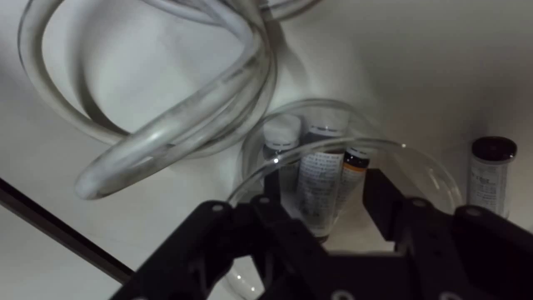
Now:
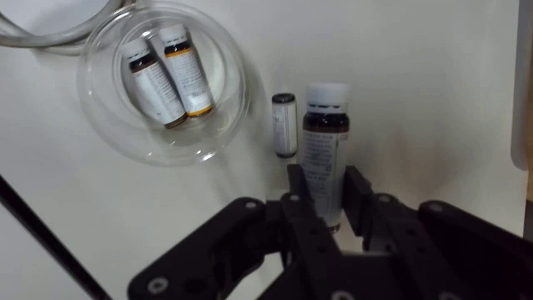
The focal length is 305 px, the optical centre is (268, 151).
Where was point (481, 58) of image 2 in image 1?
out of view
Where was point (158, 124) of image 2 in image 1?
hidden
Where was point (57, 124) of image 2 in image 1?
hidden
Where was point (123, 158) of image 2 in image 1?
hidden
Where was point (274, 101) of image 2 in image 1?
[479, 156]
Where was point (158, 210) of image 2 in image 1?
hidden
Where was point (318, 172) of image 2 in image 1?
moved
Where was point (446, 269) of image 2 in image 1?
on the gripper
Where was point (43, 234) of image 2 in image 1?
out of view
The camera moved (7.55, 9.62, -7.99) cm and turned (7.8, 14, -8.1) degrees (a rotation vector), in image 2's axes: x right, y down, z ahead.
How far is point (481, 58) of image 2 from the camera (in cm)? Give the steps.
Match in image 1: out of view, so can't triangulate
Depth by eye ≈ 35.6 cm
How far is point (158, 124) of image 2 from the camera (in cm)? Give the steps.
Match in image 1: hidden, so can't triangulate
Depth by eye ≈ 29.5 cm
